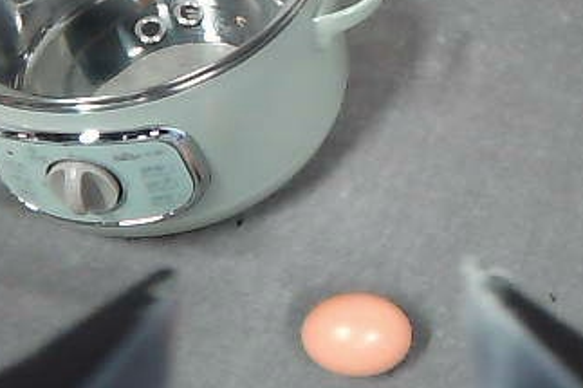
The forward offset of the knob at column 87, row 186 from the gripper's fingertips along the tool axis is 28.3 cm.
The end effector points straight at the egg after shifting 0.9 cm to the right and 17.8 cm down.
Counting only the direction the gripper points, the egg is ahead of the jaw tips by 24.7 cm.
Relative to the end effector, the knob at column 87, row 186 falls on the left.
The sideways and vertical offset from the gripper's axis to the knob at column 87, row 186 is 13.0 cm to the left and 11.0 cm down.
